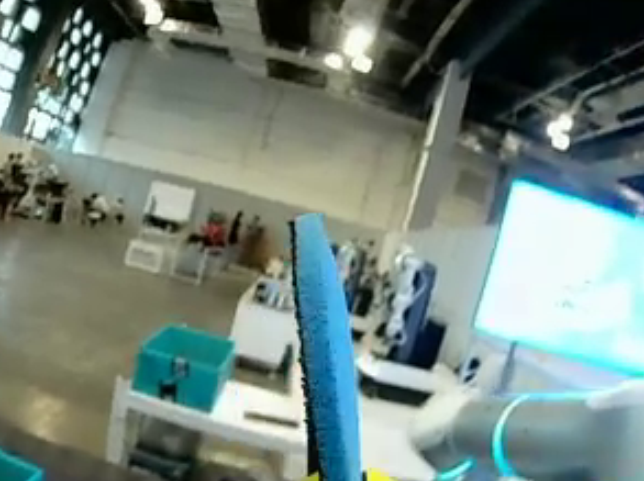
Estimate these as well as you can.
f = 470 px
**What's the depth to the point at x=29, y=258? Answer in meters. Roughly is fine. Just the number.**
5.6

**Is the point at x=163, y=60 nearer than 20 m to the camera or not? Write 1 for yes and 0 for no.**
1

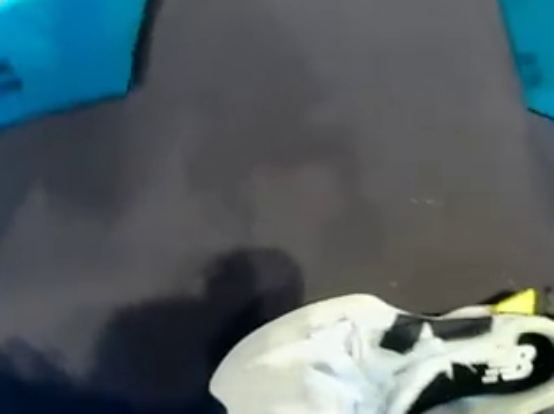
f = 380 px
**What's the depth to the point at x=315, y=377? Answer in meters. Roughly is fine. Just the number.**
0.2

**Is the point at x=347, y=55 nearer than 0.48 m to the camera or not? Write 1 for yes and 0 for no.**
1

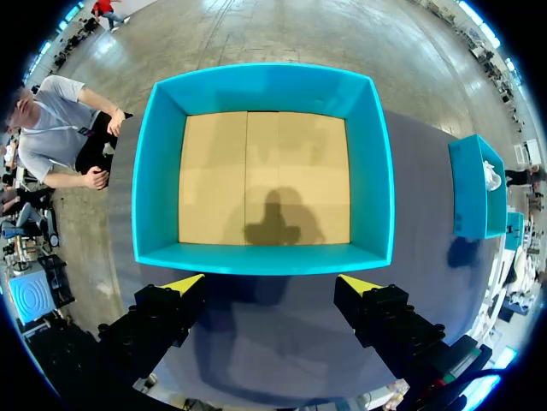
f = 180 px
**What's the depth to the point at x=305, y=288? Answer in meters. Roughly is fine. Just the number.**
0.3

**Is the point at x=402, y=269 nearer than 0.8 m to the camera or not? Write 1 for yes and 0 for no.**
1

